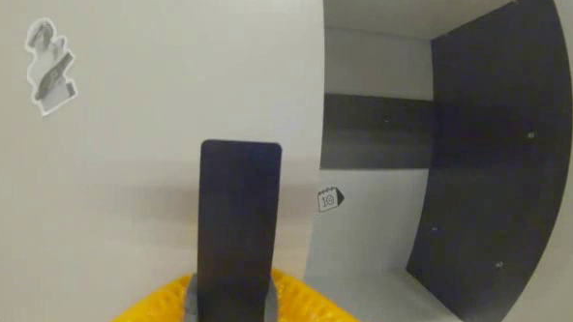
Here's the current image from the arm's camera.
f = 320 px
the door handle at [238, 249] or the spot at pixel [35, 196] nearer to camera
The door handle at [238, 249]

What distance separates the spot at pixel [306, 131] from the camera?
6.6 inches

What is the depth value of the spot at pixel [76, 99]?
5.7 inches

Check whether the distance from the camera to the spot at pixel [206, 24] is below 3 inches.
Nope

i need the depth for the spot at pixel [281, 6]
6.1 inches

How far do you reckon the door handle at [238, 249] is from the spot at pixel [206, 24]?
5.2 inches

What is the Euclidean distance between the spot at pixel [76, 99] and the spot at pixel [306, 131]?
5.3 inches

